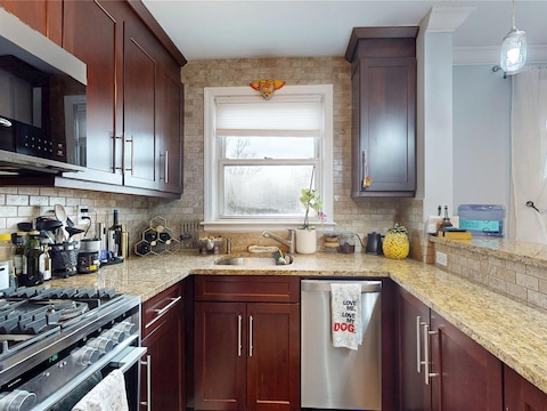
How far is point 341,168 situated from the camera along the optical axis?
260cm

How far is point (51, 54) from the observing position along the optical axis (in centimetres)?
115

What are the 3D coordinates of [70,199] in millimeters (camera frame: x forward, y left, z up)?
(1871, 1199, 37)

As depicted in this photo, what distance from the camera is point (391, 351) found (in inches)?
72.5

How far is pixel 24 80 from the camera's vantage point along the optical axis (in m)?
1.07

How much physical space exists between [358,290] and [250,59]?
206 centimetres

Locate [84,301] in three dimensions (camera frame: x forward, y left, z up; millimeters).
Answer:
(1162, 692, -355)

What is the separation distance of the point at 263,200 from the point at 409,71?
59.5 inches

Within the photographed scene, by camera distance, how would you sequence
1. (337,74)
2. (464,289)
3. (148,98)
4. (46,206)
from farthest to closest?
(337,74)
(148,98)
(46,206)
(464,289)

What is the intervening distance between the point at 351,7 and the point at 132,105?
4.93 ft

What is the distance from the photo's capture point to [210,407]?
6.30 feet

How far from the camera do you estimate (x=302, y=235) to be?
2.48 meters

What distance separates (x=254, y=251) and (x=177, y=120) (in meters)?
1.25

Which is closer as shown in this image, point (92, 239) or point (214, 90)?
point (92, 239)

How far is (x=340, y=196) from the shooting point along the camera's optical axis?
8.49 ft

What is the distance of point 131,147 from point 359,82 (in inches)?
64.7

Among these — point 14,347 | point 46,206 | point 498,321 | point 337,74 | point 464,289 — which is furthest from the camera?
point 337,74

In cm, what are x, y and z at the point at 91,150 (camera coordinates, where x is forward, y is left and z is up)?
(149, 86, 26)

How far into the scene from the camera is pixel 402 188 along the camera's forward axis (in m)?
2.23

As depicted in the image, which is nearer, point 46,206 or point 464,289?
point 464,289

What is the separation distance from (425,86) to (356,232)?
1212mm

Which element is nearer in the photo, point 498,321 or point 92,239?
point 498,321

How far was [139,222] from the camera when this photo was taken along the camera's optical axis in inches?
102
